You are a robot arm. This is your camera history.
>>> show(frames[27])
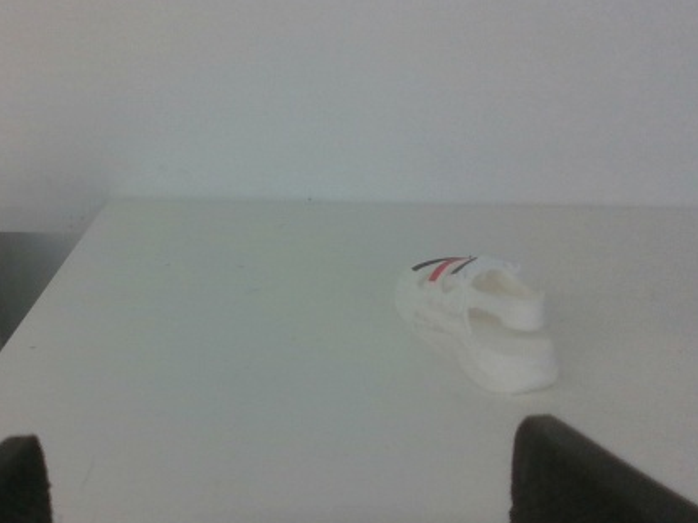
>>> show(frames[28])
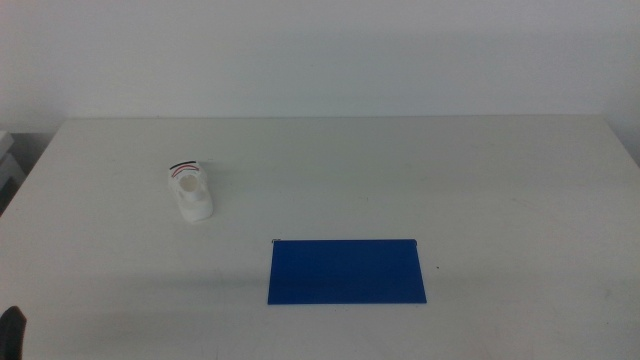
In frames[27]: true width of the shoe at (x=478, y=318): 5.7 centimetres.
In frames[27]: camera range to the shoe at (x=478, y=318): 42.0 centimetres.
